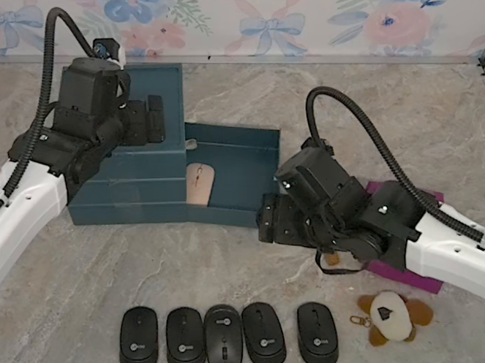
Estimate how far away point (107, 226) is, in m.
0.981
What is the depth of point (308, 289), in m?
0.907
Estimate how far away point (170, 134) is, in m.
0.826
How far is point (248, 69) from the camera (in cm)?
122.2
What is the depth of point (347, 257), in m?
0.939
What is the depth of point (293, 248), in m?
0.954
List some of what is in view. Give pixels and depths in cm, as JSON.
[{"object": "brown plush dog toy", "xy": [390, 316], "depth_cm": 84.7}]
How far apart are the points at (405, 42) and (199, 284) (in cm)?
73.5
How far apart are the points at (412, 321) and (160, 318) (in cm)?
39.2
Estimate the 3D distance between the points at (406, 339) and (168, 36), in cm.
76.1
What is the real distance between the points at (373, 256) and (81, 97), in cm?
35.7
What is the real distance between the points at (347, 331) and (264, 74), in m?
0.566
